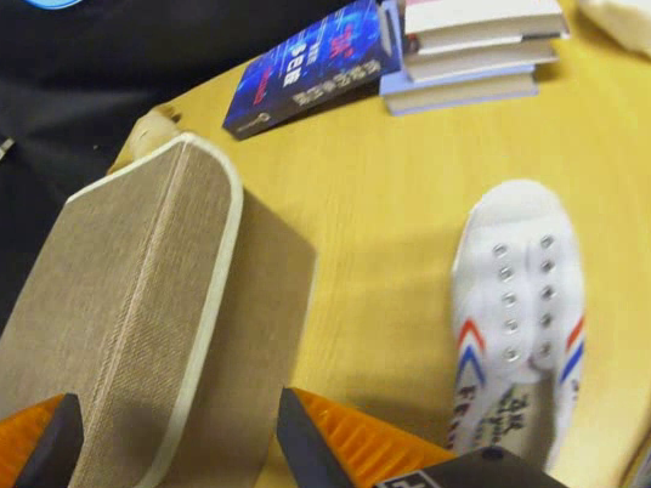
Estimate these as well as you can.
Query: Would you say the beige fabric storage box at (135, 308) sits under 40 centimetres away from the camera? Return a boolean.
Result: true
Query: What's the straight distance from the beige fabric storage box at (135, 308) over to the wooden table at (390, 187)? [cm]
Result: About 27.1 centimetres, straight-line.
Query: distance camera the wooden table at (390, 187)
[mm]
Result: The wooden table at (390, 187) sits about 377 millimetres away.
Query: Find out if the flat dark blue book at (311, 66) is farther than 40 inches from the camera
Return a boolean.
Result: false
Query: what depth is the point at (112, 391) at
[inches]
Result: That's 6.2 inches.
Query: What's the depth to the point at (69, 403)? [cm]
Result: 11.1 centimetres from the camera.
